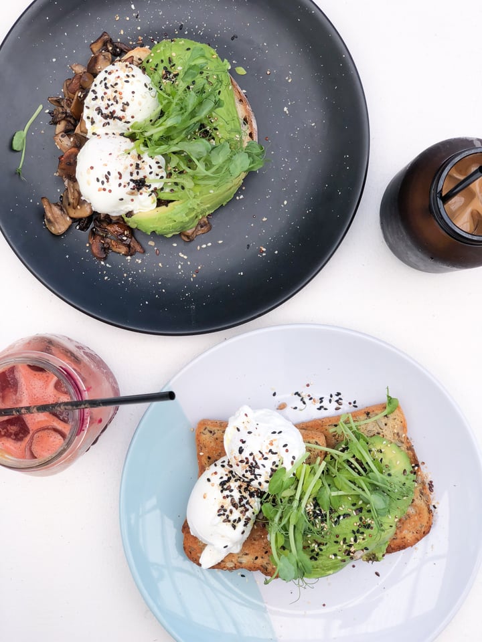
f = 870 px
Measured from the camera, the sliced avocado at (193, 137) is 596 mm away.
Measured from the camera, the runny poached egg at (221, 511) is 605 mm away.
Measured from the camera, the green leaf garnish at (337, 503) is 606 mm away.
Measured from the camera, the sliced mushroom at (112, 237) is 647 mm away.
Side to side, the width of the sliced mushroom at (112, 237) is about 33 mm.
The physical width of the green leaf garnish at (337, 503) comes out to 87 mm.
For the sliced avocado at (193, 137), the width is 89 mm.
